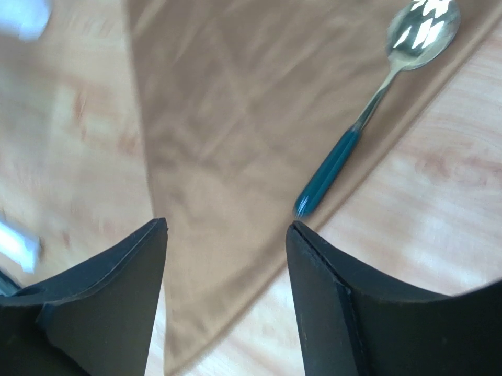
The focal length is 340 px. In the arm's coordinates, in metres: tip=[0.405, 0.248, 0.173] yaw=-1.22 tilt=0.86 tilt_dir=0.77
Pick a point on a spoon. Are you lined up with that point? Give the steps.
Spoon: pixel (336, 162)
Where the gripper would land, going straight down: (305, 187)
Error right in the picture ≈ 0.024 m
Error up in the picture ≈ 0.022 m
Picture right, in the arm's axes = (cos(yaw), sin(yaw)) = (cos(-1.22), sin(-1.22)) = (0.344, -0.939)
Picture up, in the arm's axes = (-sin(yaw), cos(yaw)) = (0.939, 0.344)
Move = error right * picture right + error up * picture up = 0.024 * (0.344, -0.939) + 0.022 * (0.939, 0.344) = (0.029, -0.015) m
New position = tip + move = (0.405, 0.248) + (0.029, -0.015) = (0.434, 0.233) m
Length of the move = sqrt(0.029^2 + (-0.015)^2) = 0.033 m
Lined up (within 0.02 m)? 0.033 >= 0.02, so no
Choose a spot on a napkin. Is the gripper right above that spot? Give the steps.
Napkin: pixel (233, 133)
Where the gripper would land, going straight down: (305, 187)
Error right in the picture ≈ -0.069 m
Error up in the picture ≈ 0.048 m
Picture right, in the arm's axes = (cos(yaw), sin(yaw)) = (cos(-1.22), sin(-1.22)) = (0.344, -0.939)
Picture up, in the arm's axes = (-sin(yaw), cos(yaw)) = (0.939, 0.344)
Move = error right * picture right + error up * picture up = -0.069 * (0.344, -0.939) + 0.048 * (0.939, 0.344) = (0.021, 0.081) m
New position = tip + move = (0.405, 0.248) + (0.021, 0.081) = (0.426, 0.329) m
Length of the move = sqrt(0.021^2 + 0.081^2) = 0.084 m
Lined up (within 0.02 m)? 0.084 >= 0.02, so no
